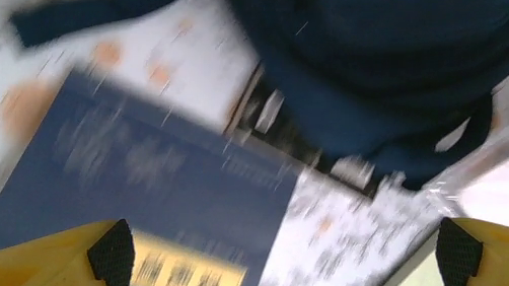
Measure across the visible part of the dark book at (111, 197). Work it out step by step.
Physical span ≈ 18.2 cm
Edges: (19, 162), (266, 256)
Span in pixels = sqrt((266 - 19)^2 + (256 - 162)^2) = 264 px
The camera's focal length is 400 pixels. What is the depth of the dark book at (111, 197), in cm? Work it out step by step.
Distance = focal length * physical span / span in pixels = 400 * 18.2 / 264 = 27.6 cm
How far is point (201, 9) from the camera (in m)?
0.30
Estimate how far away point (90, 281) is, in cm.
7.4
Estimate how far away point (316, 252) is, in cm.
33.2
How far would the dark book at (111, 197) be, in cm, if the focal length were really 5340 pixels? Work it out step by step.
Distance = focal length * physical span / span in pixels = 5340 * 18.2 / 264 = 368.1 cm
